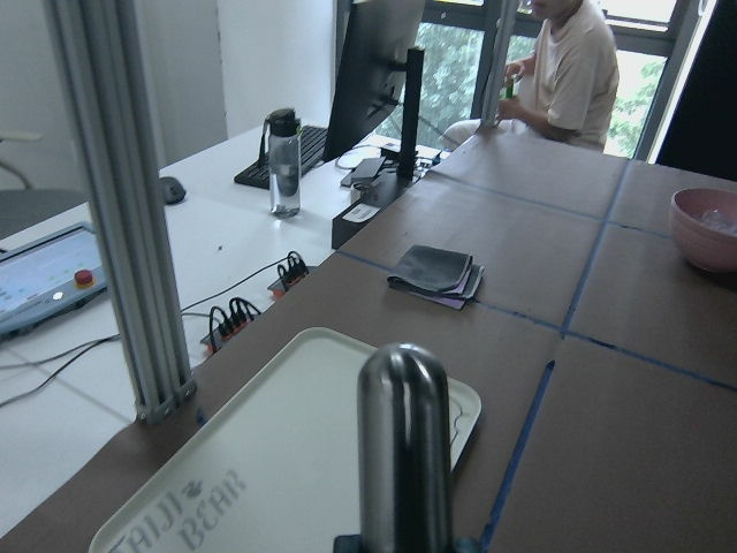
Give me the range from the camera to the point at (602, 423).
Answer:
Looking through the camera, the point at (602, 423) is about 64.7 cm away.
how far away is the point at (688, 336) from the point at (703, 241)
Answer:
A string stretched from the point at (703, 241) to the point at (688, 336) would measure 19.9 cm.
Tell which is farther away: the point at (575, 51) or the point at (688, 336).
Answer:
Looking at the point at (575, 51) and the point at (688, 336), the one further back is the point at (575, 51).
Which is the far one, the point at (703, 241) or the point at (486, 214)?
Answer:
Between the point at (703, 241) and the point at (486, 214), the object deeper in the scene is the point at (486, 214).
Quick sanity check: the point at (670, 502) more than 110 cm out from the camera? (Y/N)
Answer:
N
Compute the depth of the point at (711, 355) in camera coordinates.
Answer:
The range from the camera to the point at (711, 355) is 75.9 cm.
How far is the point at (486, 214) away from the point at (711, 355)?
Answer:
From the point at (486, 214) to the point at (711, 355) it is 47.6 cm.
